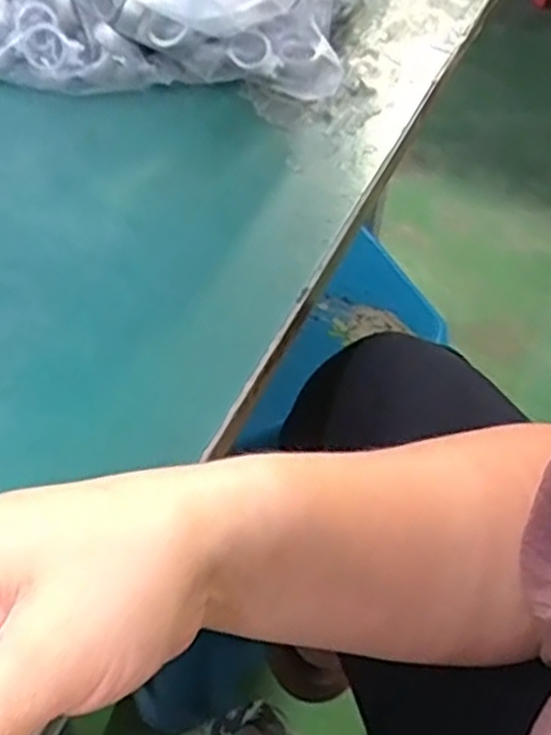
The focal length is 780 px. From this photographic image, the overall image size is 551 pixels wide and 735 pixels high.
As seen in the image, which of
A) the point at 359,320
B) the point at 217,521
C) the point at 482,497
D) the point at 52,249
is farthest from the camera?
the point at 359,320

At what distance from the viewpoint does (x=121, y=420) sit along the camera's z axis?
31.1cm

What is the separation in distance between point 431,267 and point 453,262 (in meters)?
0.05

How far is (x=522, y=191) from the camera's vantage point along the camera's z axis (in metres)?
1.58

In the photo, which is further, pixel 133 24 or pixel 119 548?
pixel 133 24

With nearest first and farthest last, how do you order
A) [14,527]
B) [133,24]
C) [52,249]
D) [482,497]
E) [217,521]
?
[14,527] < [217,521] < [482,497] < [52,249] < [133,24]

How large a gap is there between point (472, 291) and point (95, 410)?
3.805ft

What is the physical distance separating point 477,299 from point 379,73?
3.177 feet

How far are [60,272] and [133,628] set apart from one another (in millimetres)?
209

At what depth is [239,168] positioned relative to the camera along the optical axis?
41.1cm

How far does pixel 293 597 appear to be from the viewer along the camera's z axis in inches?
9.37

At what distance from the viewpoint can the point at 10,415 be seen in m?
0.30

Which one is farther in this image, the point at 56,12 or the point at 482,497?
the point at 56,12

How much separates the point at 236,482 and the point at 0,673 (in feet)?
0.26

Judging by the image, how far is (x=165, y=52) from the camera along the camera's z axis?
438mm

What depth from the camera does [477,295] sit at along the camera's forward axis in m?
1.38

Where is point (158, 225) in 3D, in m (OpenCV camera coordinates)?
(-0.057, -0.069, 0.378)

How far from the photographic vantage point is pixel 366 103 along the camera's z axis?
44.1 cm

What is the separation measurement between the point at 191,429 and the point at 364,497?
0.08 metres

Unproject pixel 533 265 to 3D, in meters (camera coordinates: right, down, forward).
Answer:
(0.462, -0.182, 1.408)

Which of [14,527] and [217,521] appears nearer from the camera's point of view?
[14,527]

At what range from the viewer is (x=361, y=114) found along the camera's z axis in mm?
436

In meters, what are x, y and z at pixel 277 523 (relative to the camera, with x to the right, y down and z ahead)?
(0.001, 0.045, 0.224)
